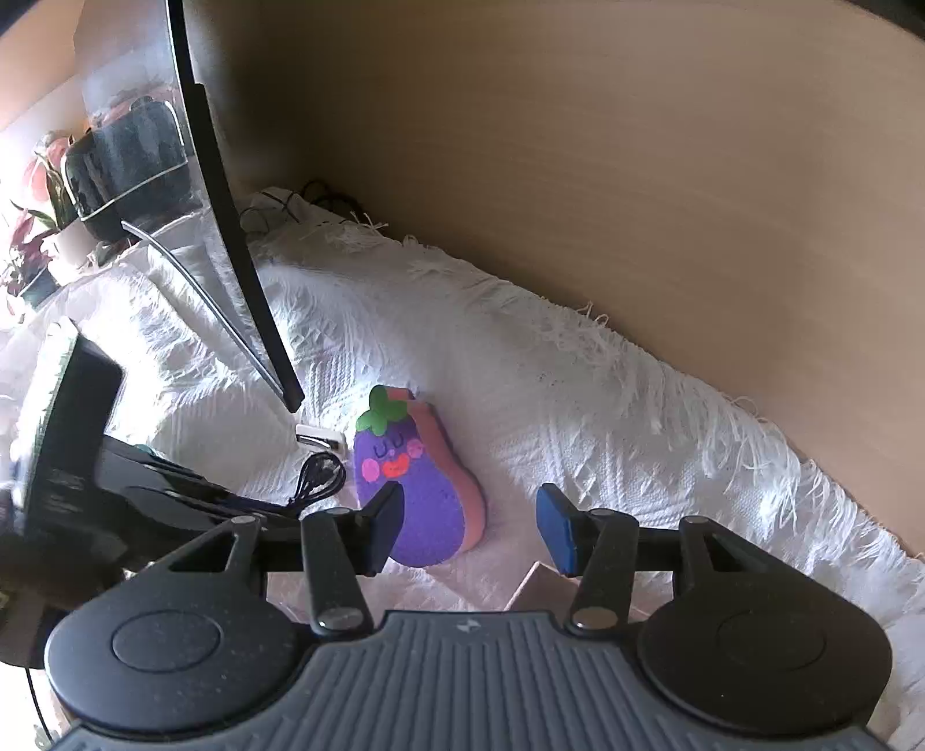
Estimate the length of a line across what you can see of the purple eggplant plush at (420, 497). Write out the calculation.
Physical size ≈ 9.8 cm
Endpoints: (369, 408), (453, 554)
Apparent size = sqrt((453 - 369)^2 + (554 - 408)^2) = 168 px
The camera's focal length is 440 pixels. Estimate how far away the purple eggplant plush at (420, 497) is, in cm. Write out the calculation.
Distance = focal length * physical size / apparent size = 440 * 9.8 / 168 = 25.7 cm
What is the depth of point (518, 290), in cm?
24.3
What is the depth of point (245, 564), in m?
0.068
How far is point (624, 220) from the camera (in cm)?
18.1
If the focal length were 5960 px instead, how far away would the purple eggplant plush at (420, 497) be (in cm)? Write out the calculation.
Distance = focal length * physical size / apparent size = 5960 * 9.8 / 168 = 347.7 cm
